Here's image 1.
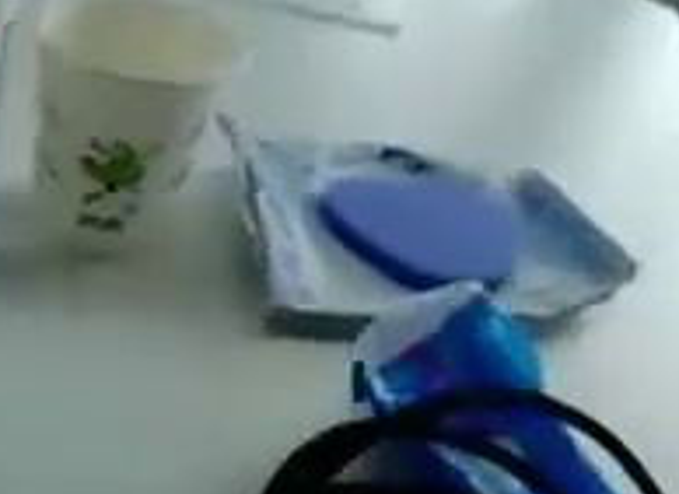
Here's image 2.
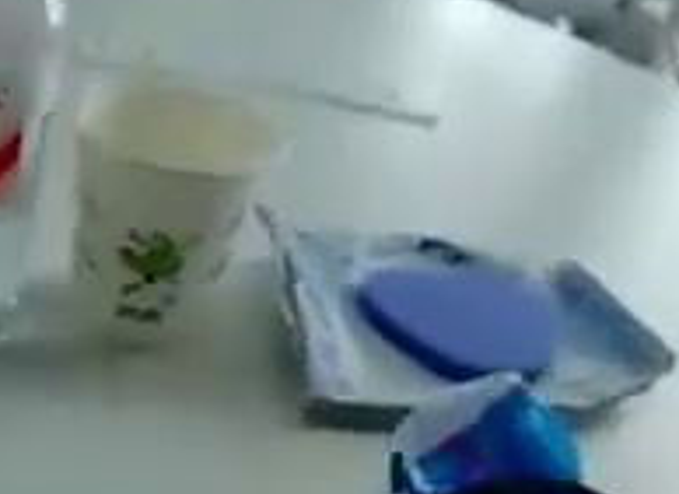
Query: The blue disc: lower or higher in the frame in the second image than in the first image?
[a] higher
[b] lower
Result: [b]
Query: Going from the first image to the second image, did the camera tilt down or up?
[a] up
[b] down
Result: [a]
